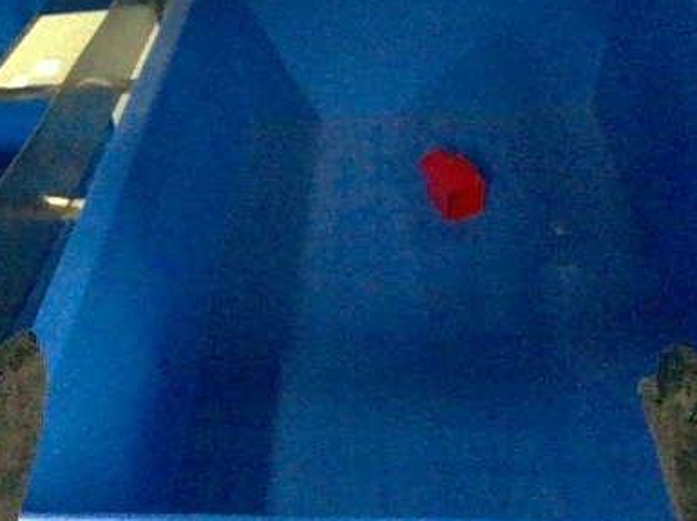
the red block measured width (centimetres):
4.1
depth of the red block (centimetres):
56.2
the red block maximum length (centimetres):
6.1
